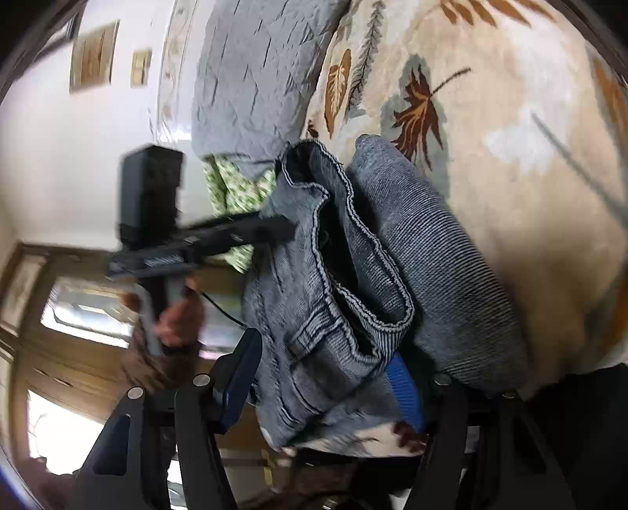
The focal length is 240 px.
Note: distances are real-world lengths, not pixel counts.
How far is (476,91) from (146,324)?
12.42 inches

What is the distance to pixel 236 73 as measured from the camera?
42.1 centimetres

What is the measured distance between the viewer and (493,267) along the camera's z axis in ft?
0.269

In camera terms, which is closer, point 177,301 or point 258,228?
point 258,228

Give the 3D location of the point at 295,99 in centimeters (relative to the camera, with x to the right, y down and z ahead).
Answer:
(-5.2, -39.0, 45.5)

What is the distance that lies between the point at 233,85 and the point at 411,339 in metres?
0.650

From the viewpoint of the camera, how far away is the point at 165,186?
0.173 m

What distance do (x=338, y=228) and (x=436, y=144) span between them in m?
0.079

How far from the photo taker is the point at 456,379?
7.4 cm

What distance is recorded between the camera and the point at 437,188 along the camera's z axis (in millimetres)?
117

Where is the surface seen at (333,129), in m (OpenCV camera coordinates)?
(0.023, -0.213, 0.325)

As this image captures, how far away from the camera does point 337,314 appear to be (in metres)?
0.107

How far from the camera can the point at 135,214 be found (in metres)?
0.145

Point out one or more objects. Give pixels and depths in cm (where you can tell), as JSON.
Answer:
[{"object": "pants", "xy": [353, 283]}, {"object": "wooden door", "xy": [59, 314]}, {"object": "grey quilted cover", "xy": [251, 79], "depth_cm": 42.8}]

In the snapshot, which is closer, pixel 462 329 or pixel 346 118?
pixel 462 329

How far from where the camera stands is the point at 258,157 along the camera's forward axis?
0.565 metres

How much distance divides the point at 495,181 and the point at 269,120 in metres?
0.560
